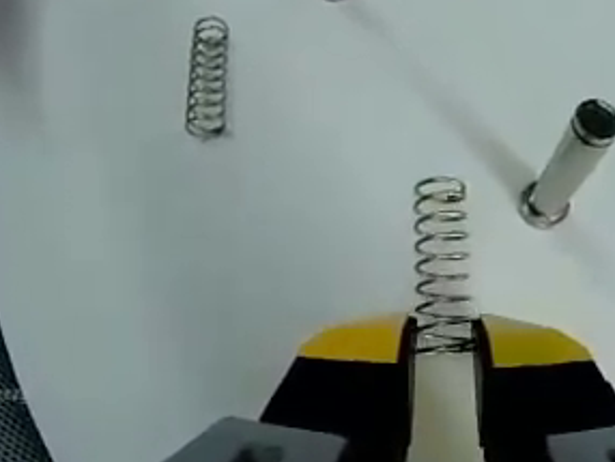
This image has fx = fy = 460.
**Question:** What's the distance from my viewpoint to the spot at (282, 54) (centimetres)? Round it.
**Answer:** 18 centimetres from the camera.

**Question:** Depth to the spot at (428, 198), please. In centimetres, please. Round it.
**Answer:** The spot at (428, 198) sits about 15 centimetres away.

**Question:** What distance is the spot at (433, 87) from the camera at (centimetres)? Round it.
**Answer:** It's roughly 16 centimetres from the lens.

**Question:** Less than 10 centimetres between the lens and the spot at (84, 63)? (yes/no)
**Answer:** No

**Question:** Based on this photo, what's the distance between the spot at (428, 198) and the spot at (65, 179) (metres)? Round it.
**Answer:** It's about 0.15 metres.

